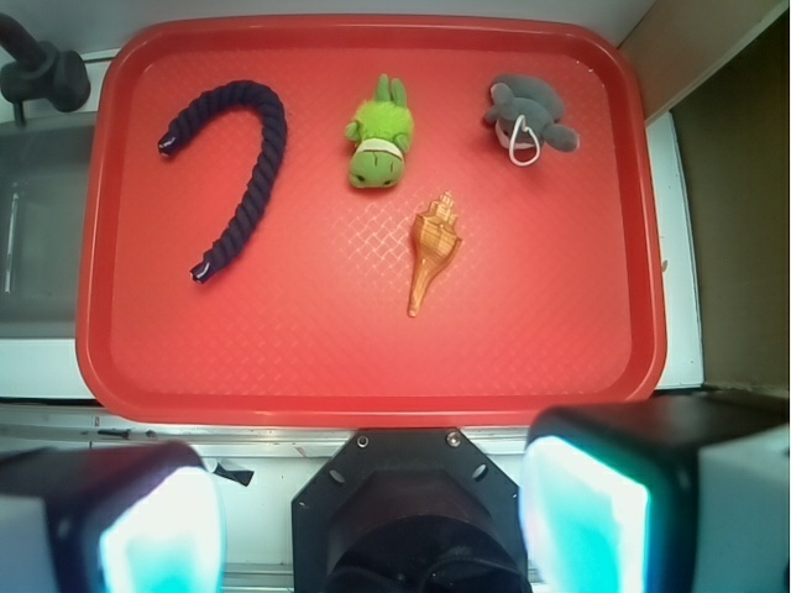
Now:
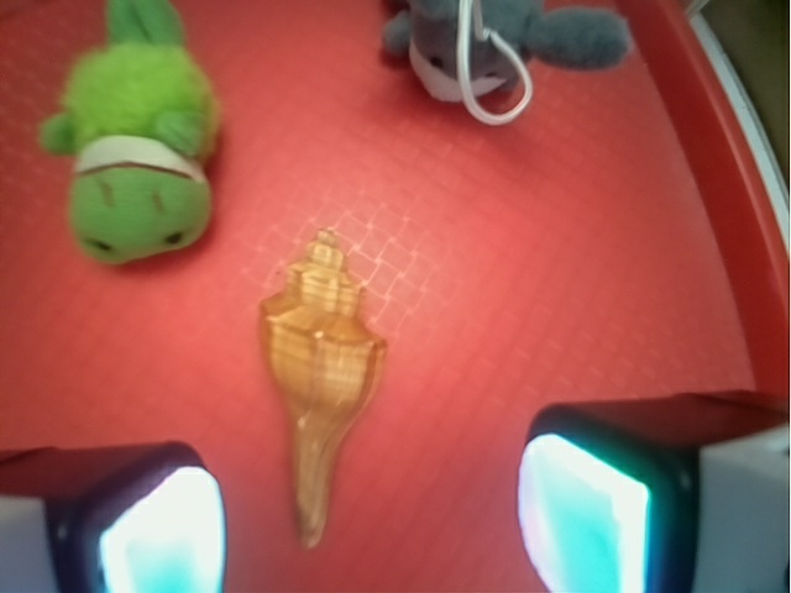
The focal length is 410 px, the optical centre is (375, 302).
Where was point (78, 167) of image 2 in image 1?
[362, 147]
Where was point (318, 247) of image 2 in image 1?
[444, 197]
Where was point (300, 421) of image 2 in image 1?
[423, 260]
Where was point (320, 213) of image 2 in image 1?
[442, 185]
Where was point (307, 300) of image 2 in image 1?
[437, 215]
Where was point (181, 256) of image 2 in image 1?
[384, 190]
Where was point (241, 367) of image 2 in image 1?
[398, 240]
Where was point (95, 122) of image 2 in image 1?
[373, 132]
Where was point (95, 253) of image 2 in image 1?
[355, 181]
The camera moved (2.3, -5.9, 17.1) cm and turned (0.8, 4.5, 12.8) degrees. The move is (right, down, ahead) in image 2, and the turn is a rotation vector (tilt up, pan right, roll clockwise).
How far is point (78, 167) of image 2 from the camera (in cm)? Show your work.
In image 1: (362, 147)
Lens distortion: too large to triangulate
Estimated depth ≈ 9.7 cm
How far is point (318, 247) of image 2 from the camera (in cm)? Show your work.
In image 1: (444, 197)
Lens distortion: small
Without the rotation = (444, 197) rotated by (-0.8, -4.5, -12.8) degrees = (387, 195)
Parallax in x = 387 − 318 = 69 px
Pixels from centre = 387 − 375 = 12 px
Depth = (focal length × move right − pixels from centre × move ahead) ÷ parallax = (410 × 2.3 − 12 × 17.1) ÷ 69 = (943 − 205.2) ÷ 69 = 737.8 ÷ 69 = 10.7 cm
